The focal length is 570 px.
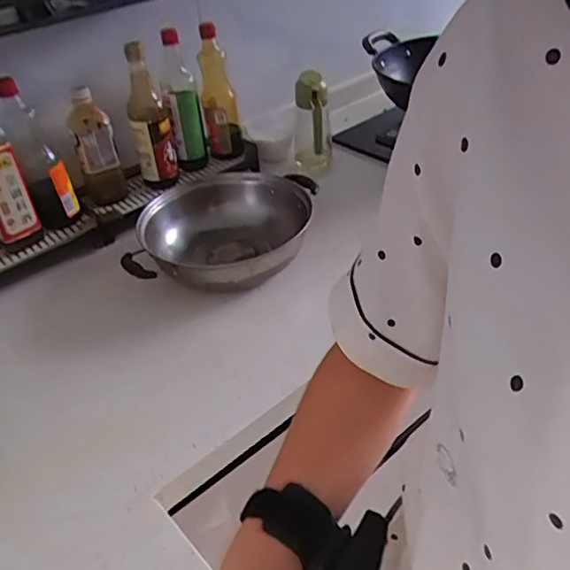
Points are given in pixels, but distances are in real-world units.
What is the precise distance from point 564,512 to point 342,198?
36.44 inches

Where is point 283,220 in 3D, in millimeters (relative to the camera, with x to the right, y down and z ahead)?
(-2, -101, 894)

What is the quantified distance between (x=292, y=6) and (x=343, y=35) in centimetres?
21.0

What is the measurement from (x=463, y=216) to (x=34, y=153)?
0.796 m

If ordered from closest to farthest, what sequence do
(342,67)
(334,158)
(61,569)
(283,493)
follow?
1. (283,493)
2. (61,569)
3. (334,158)
4. (342,67)

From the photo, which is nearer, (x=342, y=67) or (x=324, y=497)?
(x=324, y=497)

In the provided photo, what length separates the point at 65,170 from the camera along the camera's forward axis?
0.889 m

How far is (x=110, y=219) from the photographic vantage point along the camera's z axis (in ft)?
3.033

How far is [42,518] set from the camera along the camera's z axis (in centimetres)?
58.3

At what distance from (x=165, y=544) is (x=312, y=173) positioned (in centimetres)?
71.6

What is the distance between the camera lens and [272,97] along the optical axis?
1.155m

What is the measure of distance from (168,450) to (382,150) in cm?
75.8

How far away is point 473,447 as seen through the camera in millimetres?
229

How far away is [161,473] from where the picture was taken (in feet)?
2.029

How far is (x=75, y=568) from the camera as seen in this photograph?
0.543 metres

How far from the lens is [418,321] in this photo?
0.336 m

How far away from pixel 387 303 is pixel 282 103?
0.936 metres

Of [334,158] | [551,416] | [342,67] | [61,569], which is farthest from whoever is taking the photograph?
[342,67]

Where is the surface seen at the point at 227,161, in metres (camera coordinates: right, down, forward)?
(-0.104, -0.225, 1.037)

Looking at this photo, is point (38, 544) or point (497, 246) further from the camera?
point (38, 544)

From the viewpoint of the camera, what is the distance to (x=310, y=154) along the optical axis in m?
1.085

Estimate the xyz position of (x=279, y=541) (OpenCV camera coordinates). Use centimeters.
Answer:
(-0.4, 16.2, 35.9)

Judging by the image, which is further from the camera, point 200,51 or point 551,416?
point 200,51
